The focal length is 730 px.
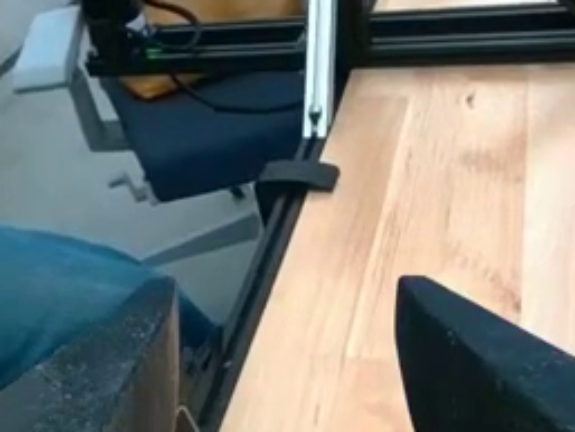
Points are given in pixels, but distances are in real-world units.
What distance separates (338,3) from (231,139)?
518 mm

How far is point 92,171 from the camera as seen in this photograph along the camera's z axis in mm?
2105

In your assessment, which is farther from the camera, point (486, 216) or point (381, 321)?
point (486, 216)

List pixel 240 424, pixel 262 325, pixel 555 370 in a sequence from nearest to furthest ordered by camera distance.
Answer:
pixel 555 370, pixel 240 424, pixel 262 325

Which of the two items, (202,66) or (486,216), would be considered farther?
(202,66)

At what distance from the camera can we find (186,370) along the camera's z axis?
15.83 inches

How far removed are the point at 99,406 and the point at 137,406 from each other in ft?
0.038

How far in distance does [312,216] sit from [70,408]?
0.456m

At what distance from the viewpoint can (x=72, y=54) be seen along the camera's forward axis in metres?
1.147

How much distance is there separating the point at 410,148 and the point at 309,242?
120mm

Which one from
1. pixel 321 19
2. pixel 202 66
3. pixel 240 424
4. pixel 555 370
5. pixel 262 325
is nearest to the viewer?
pixel 555 370

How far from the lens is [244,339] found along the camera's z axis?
445 millimetres

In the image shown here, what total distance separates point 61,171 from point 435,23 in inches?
66.26

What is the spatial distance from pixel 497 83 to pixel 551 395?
1.861 ft

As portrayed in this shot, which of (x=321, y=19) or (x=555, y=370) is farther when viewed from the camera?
(x=321, y=19)

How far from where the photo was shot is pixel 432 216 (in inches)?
19.64

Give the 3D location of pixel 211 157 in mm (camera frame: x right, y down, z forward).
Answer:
(-122, -92, 1129)

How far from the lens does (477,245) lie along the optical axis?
0.472 metres

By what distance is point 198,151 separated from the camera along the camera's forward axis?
1.127 metres

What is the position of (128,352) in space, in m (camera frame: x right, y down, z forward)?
(-0.017, 0.015, 0.078)

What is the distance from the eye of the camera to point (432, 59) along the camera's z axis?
640mm

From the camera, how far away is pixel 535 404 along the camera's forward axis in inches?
2.81

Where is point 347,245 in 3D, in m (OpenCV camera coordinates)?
(0.039, 0.019, 0.492)
